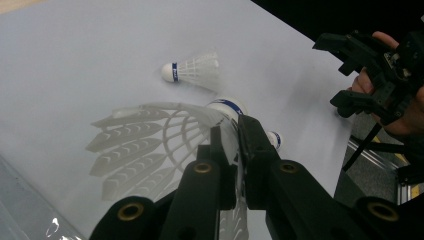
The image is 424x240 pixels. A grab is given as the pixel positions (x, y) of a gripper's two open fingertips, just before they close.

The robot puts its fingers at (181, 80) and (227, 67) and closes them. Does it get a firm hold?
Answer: No

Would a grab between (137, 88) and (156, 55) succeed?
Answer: No

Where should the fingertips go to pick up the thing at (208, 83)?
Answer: [[196, 50], [223, 98]]

